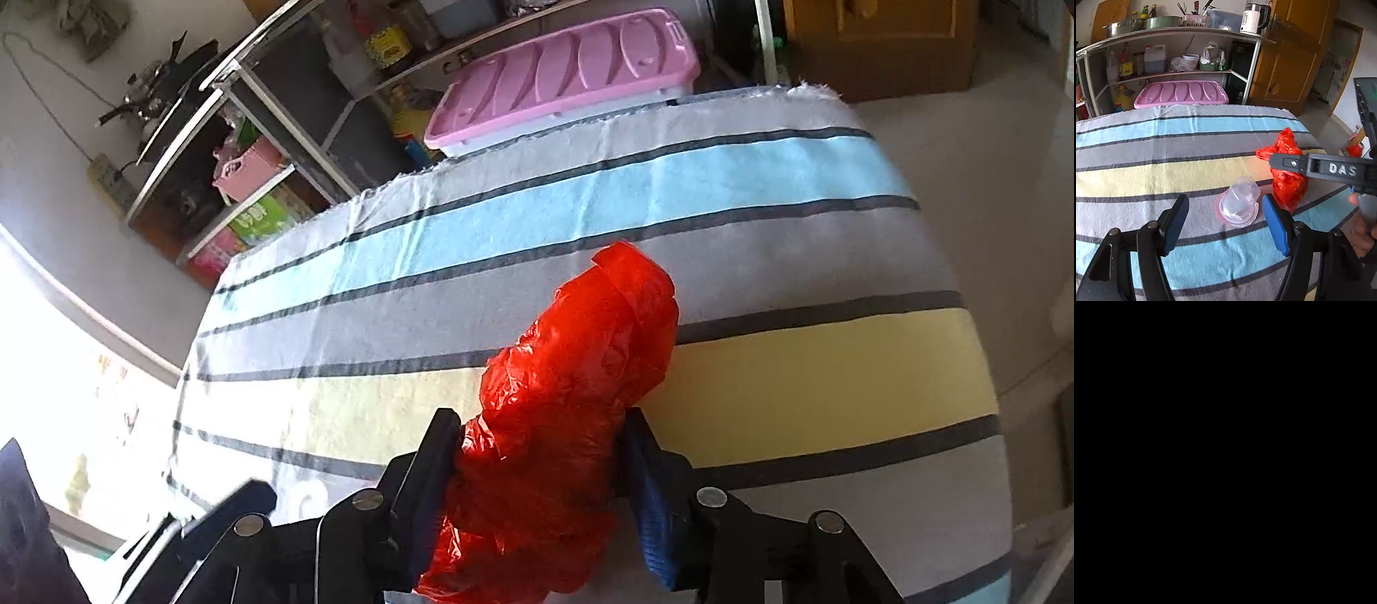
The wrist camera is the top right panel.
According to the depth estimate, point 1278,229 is 2.9 inches from the camera.
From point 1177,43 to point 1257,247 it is 49.5 inches.
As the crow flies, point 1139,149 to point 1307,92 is 65.4 inches.
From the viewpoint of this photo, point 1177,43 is 32.9 inches away.
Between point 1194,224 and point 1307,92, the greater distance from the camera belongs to point 1307,92.
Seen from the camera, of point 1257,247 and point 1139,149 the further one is point 1139,149.
